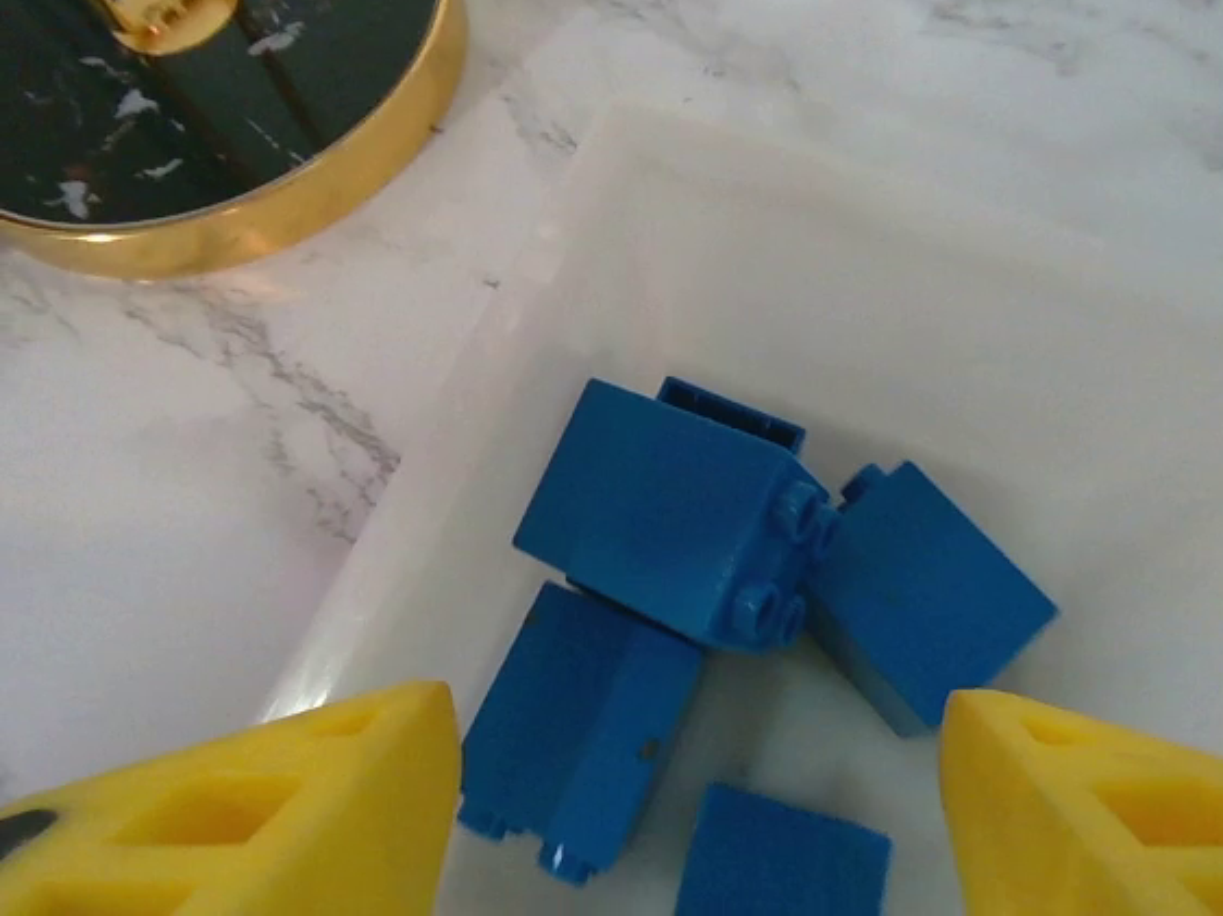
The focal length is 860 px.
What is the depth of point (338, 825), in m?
0.065
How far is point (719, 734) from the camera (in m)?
0.175
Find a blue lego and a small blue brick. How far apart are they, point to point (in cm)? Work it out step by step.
Blue lego: at (569, 740), depth: about 14.5 cm
Small blue brick: at (921, 610), depth: about 15.1 cm
Difference in the image plane: about 6.5 cm
Depth difference = 15.1 - 14.5 = 0.6 cm
Distance = sqrt(difference in the image plane^2 + depth difference^2) = sqrt(6.5^2 + 0.6^2) = 6.5 cm
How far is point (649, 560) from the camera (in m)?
0.135
